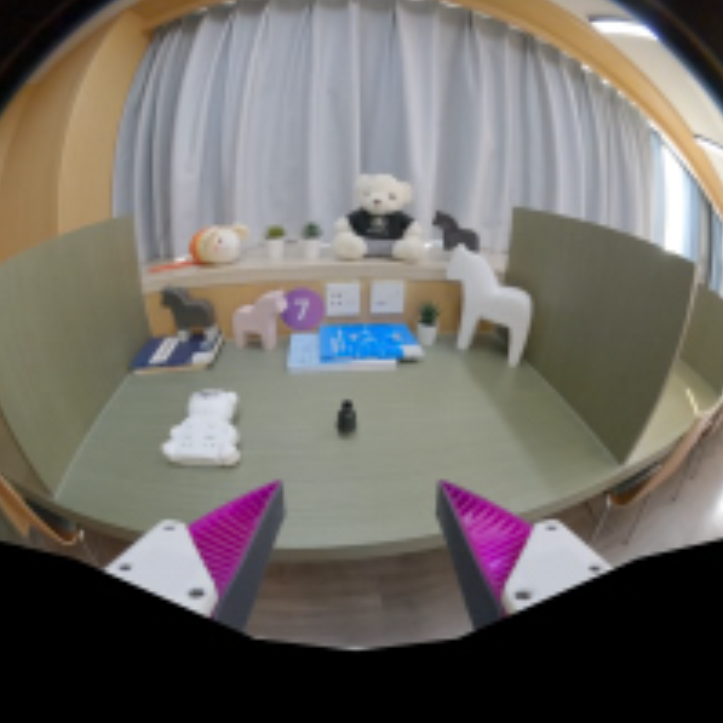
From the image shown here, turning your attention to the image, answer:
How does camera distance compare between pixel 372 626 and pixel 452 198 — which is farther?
pixel 452 198

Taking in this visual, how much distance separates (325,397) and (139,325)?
0.56m

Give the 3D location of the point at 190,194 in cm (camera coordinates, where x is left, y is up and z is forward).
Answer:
(59.7, 58.8, 88.2)

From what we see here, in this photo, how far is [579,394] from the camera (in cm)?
55.0

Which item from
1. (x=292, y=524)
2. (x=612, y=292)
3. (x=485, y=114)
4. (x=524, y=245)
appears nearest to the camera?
(x=292, y=524)

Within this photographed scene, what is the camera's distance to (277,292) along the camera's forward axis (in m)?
0.71

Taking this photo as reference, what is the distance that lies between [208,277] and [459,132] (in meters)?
1.10

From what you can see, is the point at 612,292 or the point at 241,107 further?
the point at 241,107

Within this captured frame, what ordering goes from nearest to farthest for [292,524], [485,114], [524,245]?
[292,524]
[524,245]
[485,114]

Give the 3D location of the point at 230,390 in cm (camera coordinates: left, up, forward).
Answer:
(26.9, -6.0, 61.6)

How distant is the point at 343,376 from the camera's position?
67.8 centimetres

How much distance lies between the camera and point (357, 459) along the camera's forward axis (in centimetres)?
47.2

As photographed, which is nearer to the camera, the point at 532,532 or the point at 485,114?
the point at 532,532

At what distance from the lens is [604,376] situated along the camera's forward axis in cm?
47.3

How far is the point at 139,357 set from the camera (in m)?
0.66

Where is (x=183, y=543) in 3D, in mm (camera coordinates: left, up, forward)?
(62, -64, 84)

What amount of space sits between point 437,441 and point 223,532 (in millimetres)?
453

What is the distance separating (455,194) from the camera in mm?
1124

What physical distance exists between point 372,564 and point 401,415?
2.344ft

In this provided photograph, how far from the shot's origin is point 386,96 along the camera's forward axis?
2.941 ft

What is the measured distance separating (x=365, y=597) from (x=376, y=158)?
5.064 feet

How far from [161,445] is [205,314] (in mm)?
355

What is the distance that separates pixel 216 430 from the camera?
0.46 m
